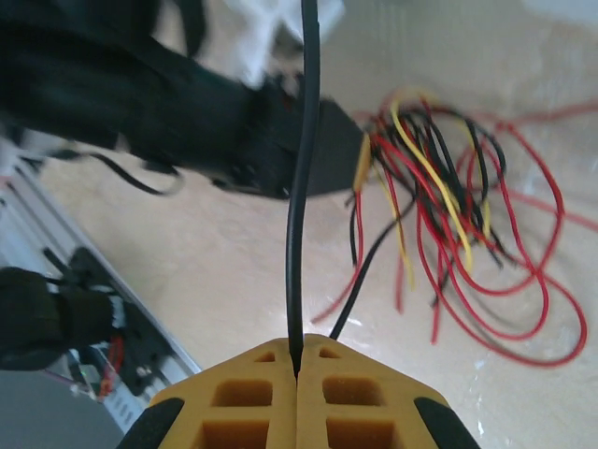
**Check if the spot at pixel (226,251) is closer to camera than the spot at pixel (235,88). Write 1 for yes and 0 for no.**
0

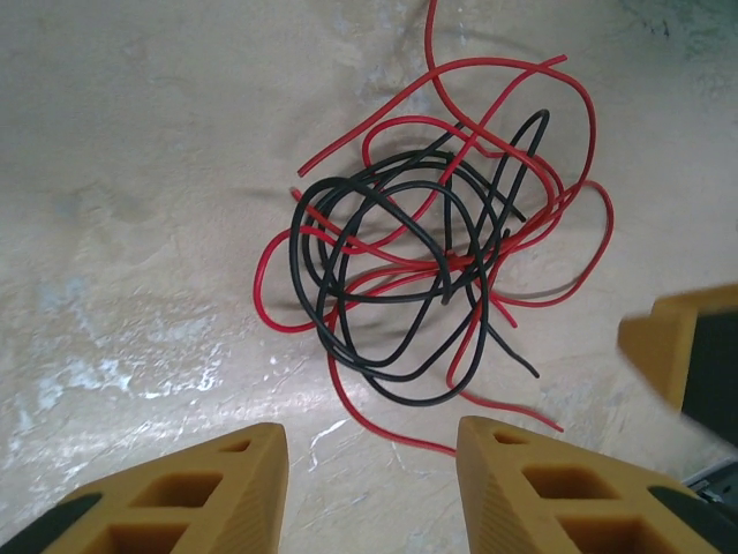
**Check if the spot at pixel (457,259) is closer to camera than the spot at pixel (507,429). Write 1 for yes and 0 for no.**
0

